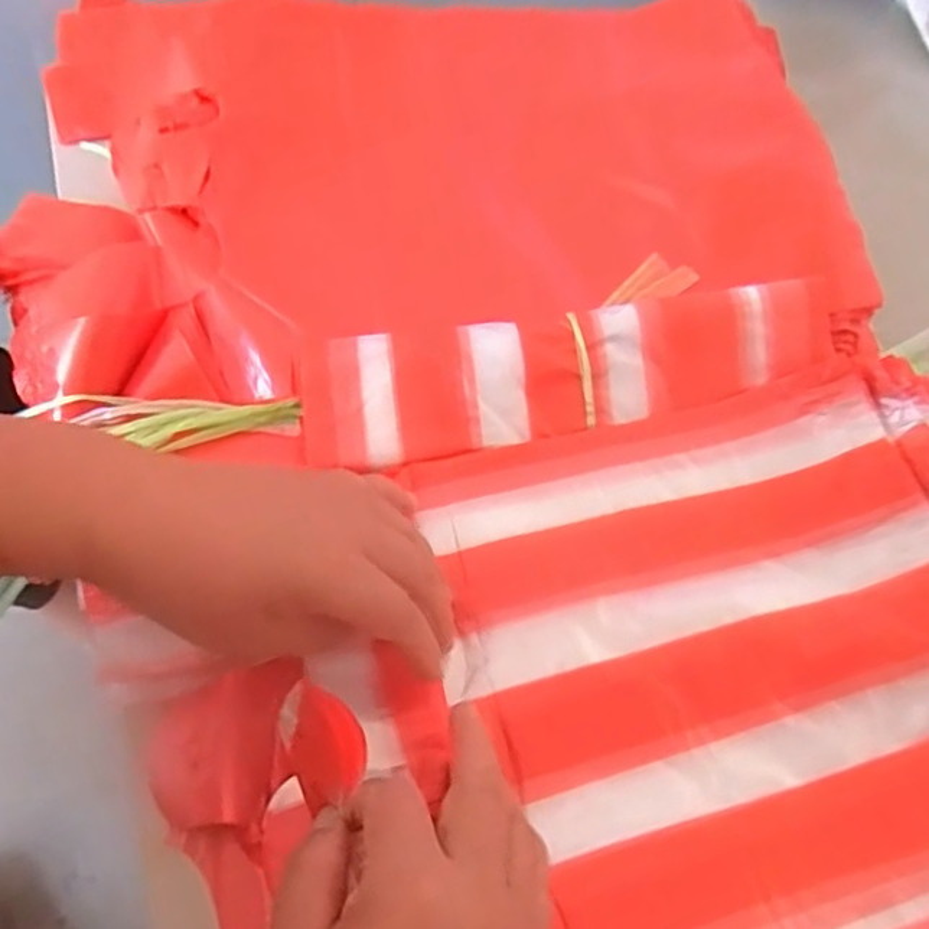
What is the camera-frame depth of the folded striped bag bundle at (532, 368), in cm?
46.8
